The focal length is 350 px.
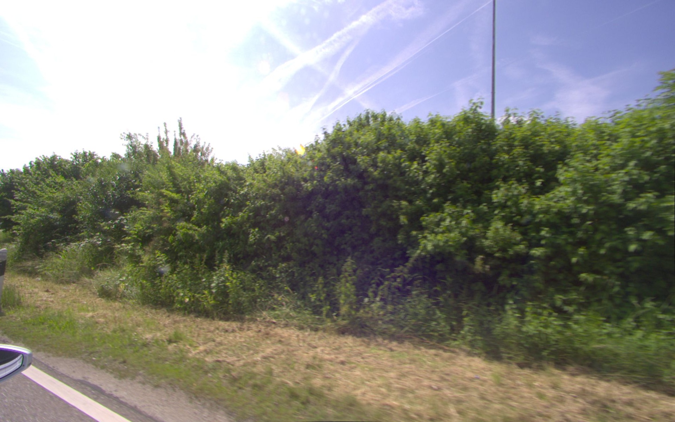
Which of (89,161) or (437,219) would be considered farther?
(89,161)

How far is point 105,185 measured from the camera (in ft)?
39.9

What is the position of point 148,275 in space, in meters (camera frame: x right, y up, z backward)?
(-4.44, -1.31, -8.10)

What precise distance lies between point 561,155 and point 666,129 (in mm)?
1345

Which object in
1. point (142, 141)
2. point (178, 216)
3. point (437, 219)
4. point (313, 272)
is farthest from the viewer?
point (142, 141)

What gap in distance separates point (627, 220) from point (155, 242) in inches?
390

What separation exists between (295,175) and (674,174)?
5.59 m

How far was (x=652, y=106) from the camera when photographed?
5066 mm

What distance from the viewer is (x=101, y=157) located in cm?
1888

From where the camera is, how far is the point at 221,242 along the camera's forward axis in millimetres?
7801

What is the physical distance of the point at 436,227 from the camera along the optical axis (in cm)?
549

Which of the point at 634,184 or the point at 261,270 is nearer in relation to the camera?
the point at 634,184

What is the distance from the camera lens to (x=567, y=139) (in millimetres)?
5640

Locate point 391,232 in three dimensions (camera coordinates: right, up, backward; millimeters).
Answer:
(1018, -285, -6557)

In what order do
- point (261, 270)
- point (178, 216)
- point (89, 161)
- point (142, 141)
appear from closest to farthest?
1. point (261, 270)
2. point (178, 216)
3. point (142, 141)
4. point (89, 161)

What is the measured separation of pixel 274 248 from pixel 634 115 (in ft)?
22.6

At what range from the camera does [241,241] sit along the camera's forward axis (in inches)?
299

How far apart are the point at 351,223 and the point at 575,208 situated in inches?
141

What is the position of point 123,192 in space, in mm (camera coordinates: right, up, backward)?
(-8058, 898, -12980)

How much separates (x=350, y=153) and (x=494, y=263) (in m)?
3.18

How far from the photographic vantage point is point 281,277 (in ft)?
22.9

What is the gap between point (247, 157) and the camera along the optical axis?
9532 millimetres
